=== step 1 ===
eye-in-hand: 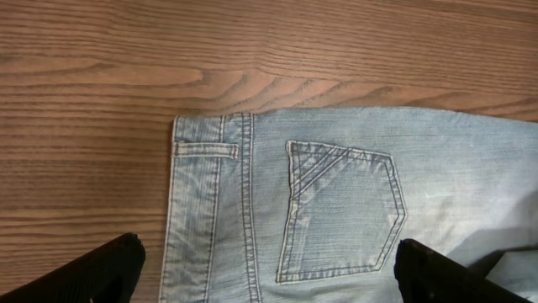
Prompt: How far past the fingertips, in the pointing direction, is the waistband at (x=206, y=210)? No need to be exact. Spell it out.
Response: Thirteen centimetres.

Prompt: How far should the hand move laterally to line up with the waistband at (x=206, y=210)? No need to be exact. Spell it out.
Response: Left by six centimetres.

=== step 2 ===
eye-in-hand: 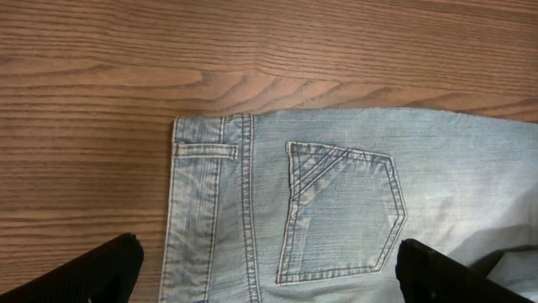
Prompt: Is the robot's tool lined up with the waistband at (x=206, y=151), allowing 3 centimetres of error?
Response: No.

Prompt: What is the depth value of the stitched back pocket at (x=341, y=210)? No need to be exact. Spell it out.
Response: Twenty-seven centimetres.

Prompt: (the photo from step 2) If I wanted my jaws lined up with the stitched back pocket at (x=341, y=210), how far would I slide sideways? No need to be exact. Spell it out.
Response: Right by seven centimetres.

